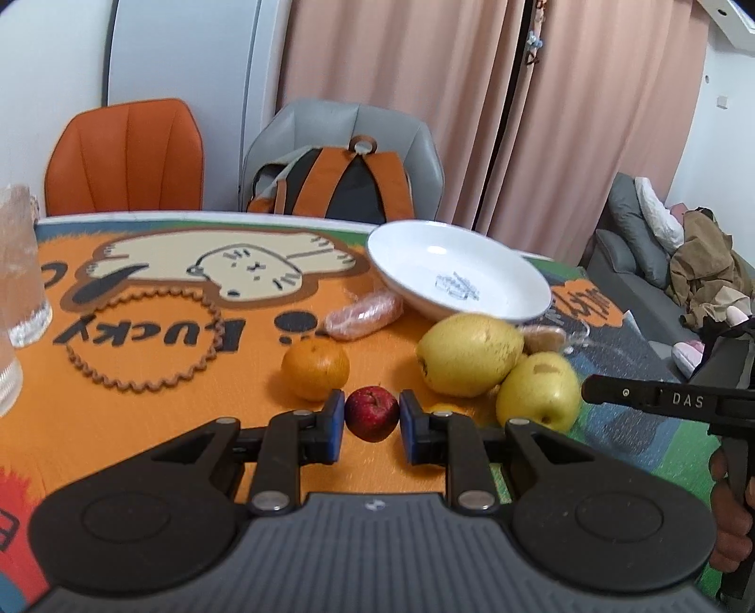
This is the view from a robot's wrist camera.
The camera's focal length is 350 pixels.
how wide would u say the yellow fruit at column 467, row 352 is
70 mm
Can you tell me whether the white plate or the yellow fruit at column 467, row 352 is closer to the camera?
the yellow fruit
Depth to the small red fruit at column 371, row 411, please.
127 mm
